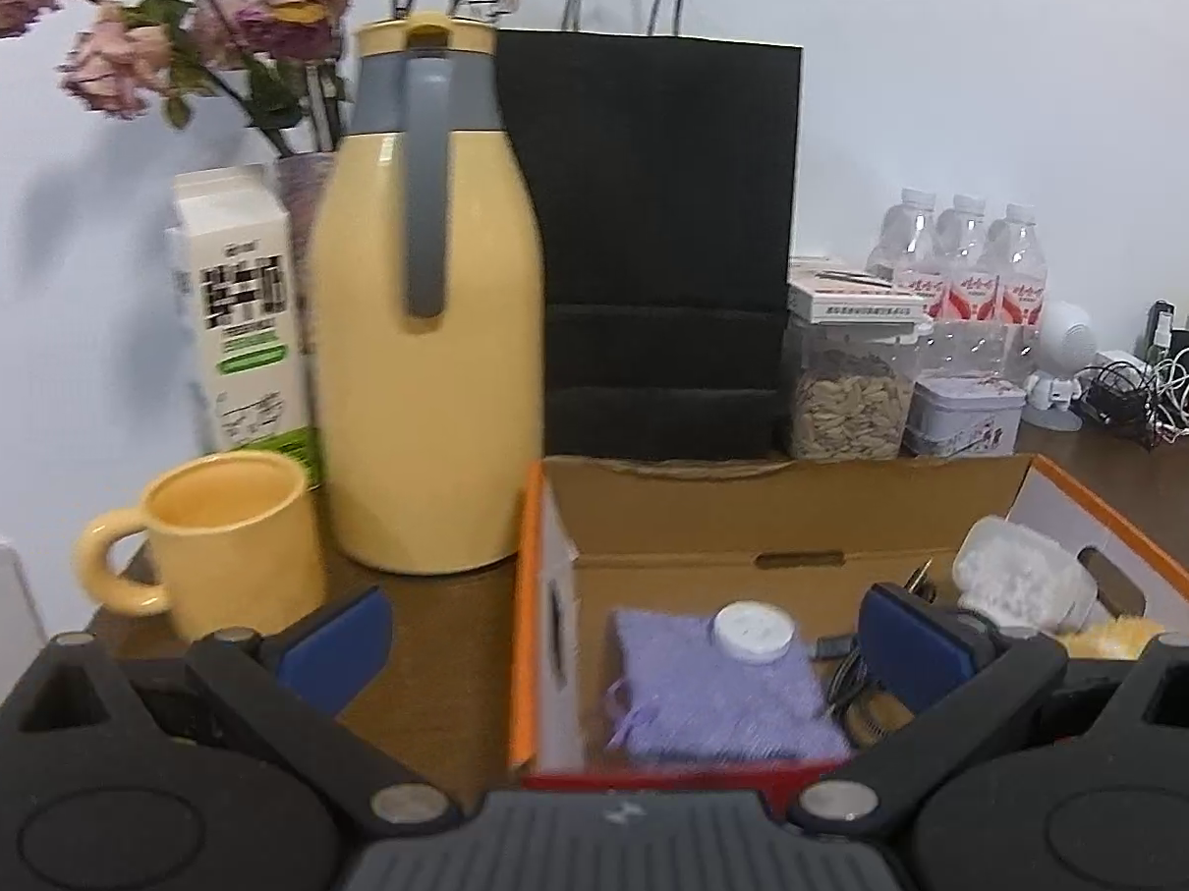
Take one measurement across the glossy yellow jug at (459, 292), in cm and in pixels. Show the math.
Real span ≈ 12.7 cm
Edge pixels: (314, 298), (541, 289)
Apparent span = √((541 − 314)² + (298 − 289)²) = 227 px
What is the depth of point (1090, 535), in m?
0.369
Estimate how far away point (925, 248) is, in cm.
64.1
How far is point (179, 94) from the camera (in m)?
0.372
